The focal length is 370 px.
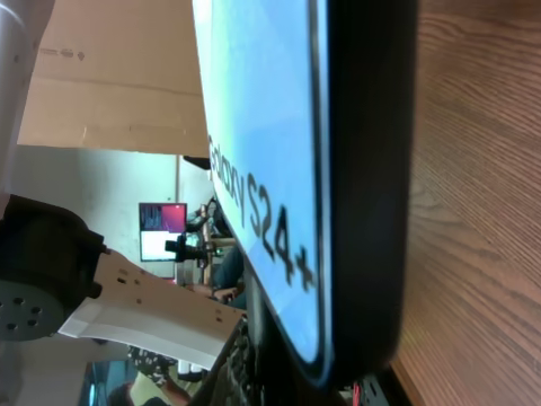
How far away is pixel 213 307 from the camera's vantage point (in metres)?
0.36

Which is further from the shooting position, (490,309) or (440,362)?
(440,362)

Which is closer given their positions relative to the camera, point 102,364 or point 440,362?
point 440,362

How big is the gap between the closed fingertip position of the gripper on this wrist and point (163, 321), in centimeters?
24.6

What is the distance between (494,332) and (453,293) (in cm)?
4.9

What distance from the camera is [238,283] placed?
6.247 feet

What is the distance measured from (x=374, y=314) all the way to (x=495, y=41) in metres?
0.34

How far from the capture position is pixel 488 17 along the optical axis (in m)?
0.30

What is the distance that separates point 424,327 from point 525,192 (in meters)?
0.17

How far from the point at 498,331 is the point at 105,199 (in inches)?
128.02

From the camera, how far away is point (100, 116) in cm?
74.8

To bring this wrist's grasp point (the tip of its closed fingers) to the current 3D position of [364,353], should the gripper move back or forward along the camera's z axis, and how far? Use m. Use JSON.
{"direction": "back", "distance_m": 0.062}

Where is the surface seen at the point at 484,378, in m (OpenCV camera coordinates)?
(0.174, 0.143, 0.292)

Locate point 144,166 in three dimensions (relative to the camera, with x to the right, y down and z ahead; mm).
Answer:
(-1077, -315, 3157)

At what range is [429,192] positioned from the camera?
364mm

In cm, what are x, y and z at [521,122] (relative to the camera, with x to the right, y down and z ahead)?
(18.8, -6.1, 26.8)

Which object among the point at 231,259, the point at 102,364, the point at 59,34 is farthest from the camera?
the point at 102,364

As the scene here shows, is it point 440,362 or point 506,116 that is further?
point 440,362

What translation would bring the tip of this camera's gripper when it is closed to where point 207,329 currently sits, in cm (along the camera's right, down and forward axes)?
(-5.9, 8.1, 24.0)

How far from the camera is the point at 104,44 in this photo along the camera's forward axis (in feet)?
2.30

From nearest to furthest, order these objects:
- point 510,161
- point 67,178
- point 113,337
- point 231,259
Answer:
point 510,161 → point 113,337 → point 231,259 → point 67,178

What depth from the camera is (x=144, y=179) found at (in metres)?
3.17

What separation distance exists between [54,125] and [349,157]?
843mm

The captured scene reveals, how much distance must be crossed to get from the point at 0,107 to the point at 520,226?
0.35 m

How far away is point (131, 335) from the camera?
30.9cm

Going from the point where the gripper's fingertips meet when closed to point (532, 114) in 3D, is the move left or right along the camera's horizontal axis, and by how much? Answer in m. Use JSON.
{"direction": "right", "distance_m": 0.189}

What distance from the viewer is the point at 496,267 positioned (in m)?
0.28
